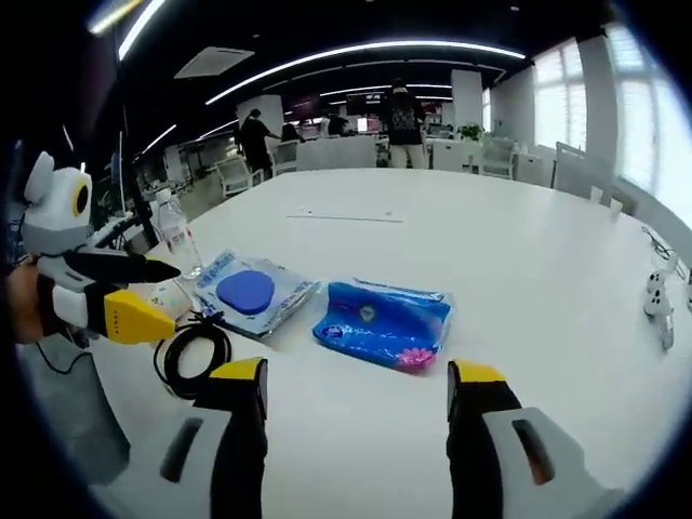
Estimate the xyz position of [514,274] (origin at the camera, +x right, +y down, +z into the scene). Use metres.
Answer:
(0.243, 0.017, 0.290)

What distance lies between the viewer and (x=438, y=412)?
0.502 feet

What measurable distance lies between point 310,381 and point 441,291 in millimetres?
193

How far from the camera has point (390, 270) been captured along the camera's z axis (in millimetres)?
327

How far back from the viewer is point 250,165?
9.312 ft

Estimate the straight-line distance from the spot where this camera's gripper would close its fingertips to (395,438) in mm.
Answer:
87

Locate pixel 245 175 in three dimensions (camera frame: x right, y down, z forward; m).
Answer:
(-1.507, -1.189, 2.672)

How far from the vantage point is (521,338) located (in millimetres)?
196

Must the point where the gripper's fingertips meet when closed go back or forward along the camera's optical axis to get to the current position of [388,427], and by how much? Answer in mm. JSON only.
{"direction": "forward", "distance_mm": 21}

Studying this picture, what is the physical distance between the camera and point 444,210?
50.7 centimetres

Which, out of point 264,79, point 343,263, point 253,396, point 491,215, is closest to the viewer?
point 253,396

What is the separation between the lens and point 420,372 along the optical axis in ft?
0.625

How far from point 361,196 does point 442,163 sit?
260.2 cm

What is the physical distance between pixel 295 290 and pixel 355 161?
3.300ft

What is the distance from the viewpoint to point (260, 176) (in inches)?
110.99

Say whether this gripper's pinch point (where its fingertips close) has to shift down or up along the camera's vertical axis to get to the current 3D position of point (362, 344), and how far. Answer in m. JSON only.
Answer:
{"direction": "down", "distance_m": 0.026}

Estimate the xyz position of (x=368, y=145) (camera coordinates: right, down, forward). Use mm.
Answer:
(60, -615, 1077)

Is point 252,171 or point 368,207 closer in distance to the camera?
point 368,207

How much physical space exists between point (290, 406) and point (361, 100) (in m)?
3.617

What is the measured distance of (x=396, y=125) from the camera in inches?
89.88

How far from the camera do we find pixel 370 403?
169mm

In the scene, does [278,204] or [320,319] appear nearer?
[320,319]

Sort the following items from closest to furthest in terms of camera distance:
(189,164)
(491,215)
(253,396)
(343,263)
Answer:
(253,396), (343,263), (491,215), (189,164)

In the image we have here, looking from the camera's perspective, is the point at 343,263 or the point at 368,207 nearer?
the point at 343,263

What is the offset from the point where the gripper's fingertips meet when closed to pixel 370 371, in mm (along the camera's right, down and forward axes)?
(2, 47, 70)

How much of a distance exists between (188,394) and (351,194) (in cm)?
63.0

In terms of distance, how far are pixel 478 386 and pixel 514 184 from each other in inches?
37.83
